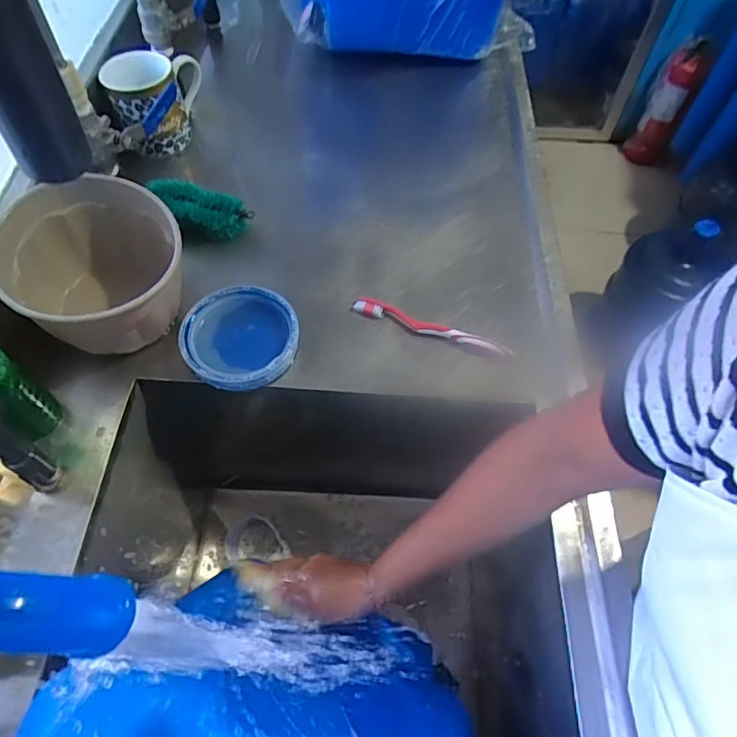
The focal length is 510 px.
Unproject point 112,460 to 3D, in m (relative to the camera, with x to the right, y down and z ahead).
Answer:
(-0.254, 0.091, 0.507)

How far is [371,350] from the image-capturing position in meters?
0.572

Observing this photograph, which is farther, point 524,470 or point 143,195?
point 143,195

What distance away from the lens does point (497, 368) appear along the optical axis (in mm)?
561

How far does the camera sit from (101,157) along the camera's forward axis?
1.744ft

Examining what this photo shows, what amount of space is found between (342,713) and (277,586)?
15.8 cm

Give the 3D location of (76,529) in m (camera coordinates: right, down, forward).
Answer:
(-0.264, 0.146, 0.462)

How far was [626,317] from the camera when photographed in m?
1.328

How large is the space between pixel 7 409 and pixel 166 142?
0.429 meters

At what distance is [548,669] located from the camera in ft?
1.514

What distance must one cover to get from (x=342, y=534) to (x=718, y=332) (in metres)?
0.676

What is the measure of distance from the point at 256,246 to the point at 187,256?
0.285 ft

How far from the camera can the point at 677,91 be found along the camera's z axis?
2.185 m

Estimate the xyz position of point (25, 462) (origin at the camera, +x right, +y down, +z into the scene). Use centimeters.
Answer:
(-29.4, 8.1, 43.9)

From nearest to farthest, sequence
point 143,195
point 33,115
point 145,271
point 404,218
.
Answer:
point 33,115 < point 143,195 < point 145,271 < point 404,218

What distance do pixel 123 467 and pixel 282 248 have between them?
318 mm

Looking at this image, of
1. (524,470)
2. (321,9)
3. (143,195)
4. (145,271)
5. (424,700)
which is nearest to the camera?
(524,470)

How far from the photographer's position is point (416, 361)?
570mm

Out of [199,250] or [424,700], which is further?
[199,250]

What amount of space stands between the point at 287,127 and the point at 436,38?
29.3 cm

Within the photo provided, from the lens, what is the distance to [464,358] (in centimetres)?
57.2

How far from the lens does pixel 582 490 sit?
421mm

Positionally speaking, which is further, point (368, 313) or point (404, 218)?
point (404, 218)
